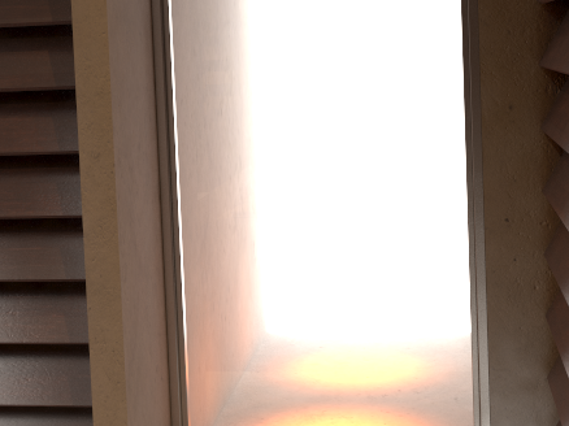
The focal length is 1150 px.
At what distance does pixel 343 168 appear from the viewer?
3602mm

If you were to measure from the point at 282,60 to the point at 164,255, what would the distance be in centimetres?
73

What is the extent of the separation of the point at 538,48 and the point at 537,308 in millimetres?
785

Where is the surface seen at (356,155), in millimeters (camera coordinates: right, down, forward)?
(223, -181, 3591)

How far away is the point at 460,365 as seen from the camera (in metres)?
3.65

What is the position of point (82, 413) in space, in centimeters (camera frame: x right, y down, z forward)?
(-61, 61, 354)

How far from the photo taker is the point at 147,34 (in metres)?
3.52

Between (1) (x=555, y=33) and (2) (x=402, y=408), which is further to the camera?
(2) (x=402, y=408)

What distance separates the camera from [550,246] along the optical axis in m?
3.48

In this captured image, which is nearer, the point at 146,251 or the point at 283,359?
the point at 146,251

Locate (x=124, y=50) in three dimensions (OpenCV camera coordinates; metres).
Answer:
(-0.46, -0.47, 3.25)

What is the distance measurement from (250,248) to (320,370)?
17.5 inches

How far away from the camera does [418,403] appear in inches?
145

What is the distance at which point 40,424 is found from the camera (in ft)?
11.6

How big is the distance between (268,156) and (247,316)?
1.70 ft

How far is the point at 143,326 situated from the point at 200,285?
13.2 inches

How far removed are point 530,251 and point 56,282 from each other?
4.72 feet

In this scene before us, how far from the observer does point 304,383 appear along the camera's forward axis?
372 centimetres

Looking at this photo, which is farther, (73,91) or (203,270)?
(203,270)

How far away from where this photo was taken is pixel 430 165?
3.57 m

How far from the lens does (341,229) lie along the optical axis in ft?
11.9
